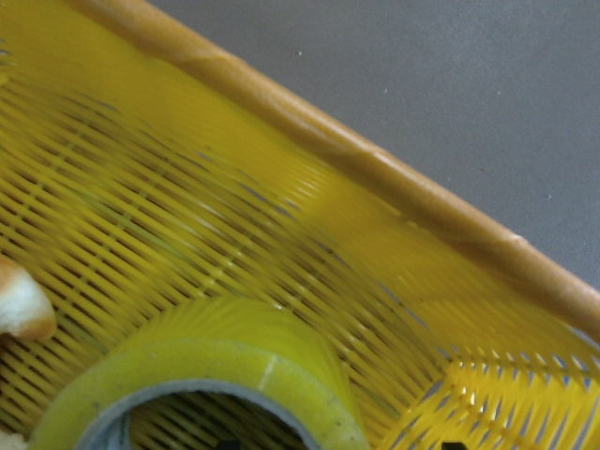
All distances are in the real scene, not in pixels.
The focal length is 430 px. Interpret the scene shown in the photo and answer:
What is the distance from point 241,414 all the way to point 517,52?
18.5 centimetres

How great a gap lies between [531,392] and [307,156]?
0.353ft

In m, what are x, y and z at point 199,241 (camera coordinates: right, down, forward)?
(-0.040, 0.007, 0.171)

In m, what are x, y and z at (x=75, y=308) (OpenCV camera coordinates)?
(-0.090, 0.034, 0.173)

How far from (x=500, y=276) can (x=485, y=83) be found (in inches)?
3.77

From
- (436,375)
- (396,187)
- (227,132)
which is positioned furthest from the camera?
(436,375)

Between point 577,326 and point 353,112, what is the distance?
4.34 inches

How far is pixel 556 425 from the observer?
0.437 feet

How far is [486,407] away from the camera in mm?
153

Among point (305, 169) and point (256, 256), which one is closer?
point (305, 169)

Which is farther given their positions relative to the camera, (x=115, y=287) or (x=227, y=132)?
(x=115, y=287)

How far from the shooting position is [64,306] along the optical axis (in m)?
0.173

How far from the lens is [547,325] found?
0.124 metres

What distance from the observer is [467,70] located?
177 mm

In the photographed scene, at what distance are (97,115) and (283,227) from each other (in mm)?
86

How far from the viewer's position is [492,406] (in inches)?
5.93

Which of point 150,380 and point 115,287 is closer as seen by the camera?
point 150,380

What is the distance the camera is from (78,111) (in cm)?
17.1

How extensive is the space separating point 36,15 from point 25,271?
8.7 centimetres

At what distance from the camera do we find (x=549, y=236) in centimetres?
17.8

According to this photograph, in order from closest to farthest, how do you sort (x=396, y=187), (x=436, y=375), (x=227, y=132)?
(x=396, y=187) → (x=227, y=132) → (x=436, y=375)

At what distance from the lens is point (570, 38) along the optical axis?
176 mm

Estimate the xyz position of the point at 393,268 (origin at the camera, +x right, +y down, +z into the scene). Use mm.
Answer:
(32, 16, 153)
